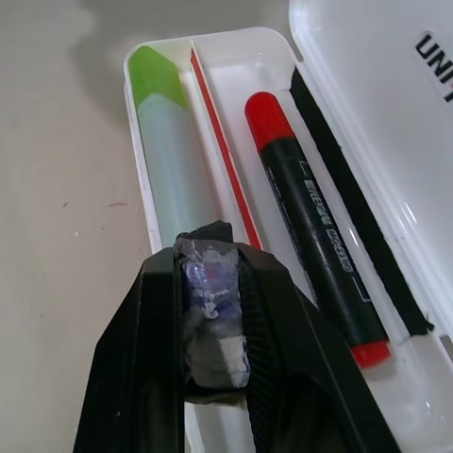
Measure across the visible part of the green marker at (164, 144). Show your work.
True span ≈ 2.6 cm
Opposite edges: (143, 148), (197, 138)
Apparent span = sqrt((197 - 143)^2 + (148 - 138)^2) = 55 px
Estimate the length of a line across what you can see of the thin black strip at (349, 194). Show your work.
True span ≈ 13.5 cm
Opposite edges: (291, 82), (423, 334)
Apparent span = sqrt((423 - 291)^2 + (334 - 82)^2) = 284 px
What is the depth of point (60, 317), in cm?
15.2
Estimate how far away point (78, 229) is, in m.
0.171
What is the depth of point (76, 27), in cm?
24.0
